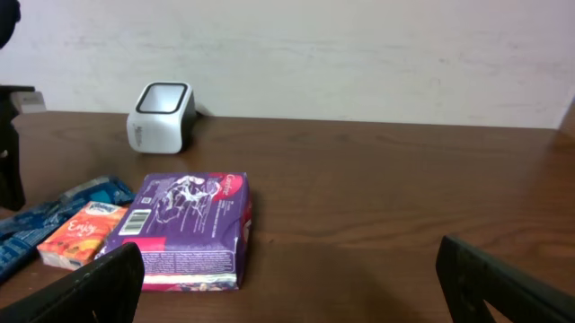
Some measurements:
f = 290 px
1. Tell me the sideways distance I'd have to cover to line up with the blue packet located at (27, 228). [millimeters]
Roughly 264 mm to the left.
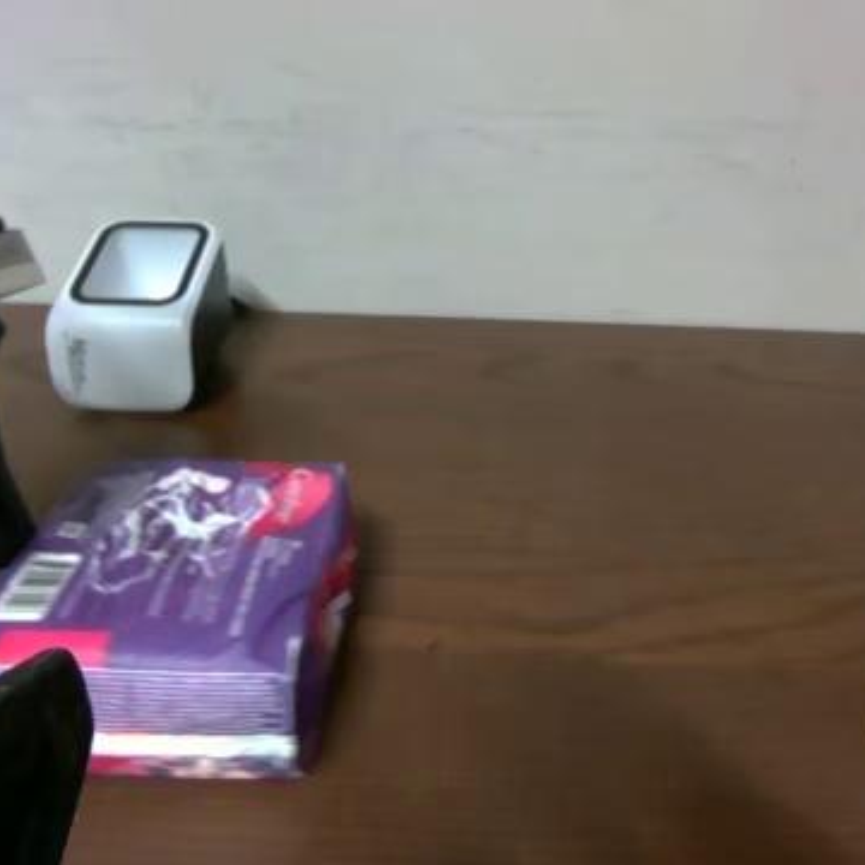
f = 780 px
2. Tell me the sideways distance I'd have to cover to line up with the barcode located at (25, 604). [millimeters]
Roughly 149 mm to the left.
